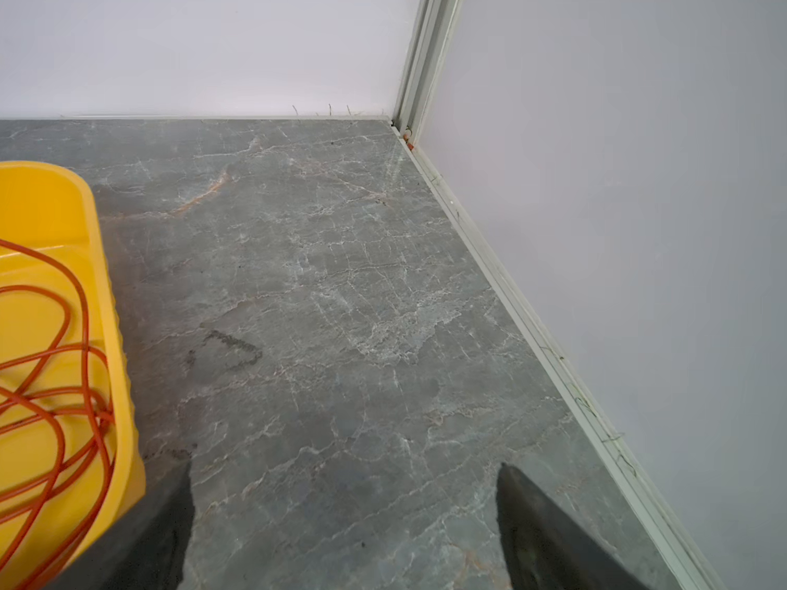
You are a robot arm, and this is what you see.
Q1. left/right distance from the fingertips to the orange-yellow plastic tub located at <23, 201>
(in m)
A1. 0.212 meters to the left

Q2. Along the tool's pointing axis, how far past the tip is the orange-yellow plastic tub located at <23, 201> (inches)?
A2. roughly 6.8 inches

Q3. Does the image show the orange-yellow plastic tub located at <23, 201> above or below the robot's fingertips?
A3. above

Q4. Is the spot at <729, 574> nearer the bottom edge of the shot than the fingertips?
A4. yes

